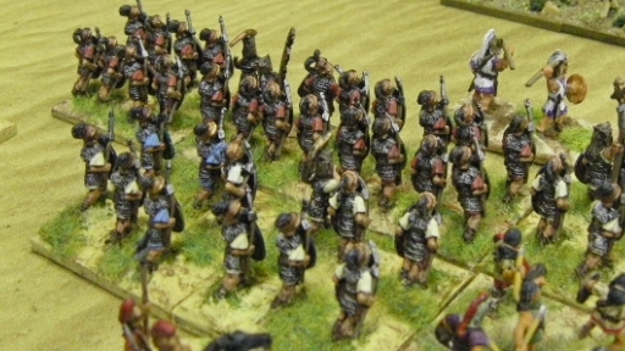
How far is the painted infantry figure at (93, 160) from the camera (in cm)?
21.7
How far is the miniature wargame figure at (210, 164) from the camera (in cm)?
21.7
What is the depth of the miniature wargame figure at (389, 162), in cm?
21.3
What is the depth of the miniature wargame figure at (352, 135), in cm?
22.1
